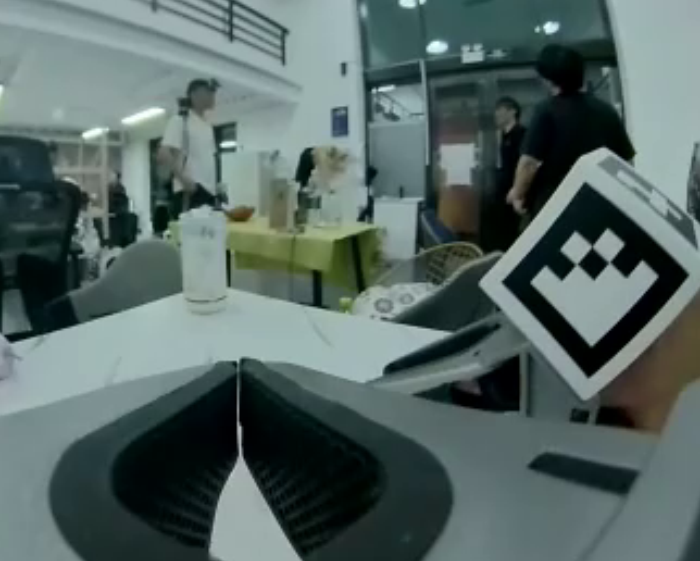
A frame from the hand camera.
(1) what is distance of the surface at (231, 101) to the camera
Solution: 4.97 meters from the camera.
(2) Determine the distance from the surface at (316, 7) to the surface at (179, 72).
Solution: I'd say 3.00 meters.
(3) the depth at the surface at (316, 7)?
Solution: Its depth is about 4.46 meters.
(4) Depth of the surface at (161, 27) from the viewer?
Solution: The depth is 2.40 meters.
(5) What's the distance from my viewpoint to the surface at (190, 157)?
Solution: Around 2.14 meters.
(6) Compare the surface at (179, 72) with the surface at (240, 212): which one is closer to the camera?
Solution: Looks like the surface at (240, 212).
(7) The surface at (279, 61) from the surface at (231, 101), distance?
Solution: My estimate is 1.12 meters.
(8) Let me know the depth of the surface at (279, 61).
Solution: Roughly 4.81 meters from the viewpoint.
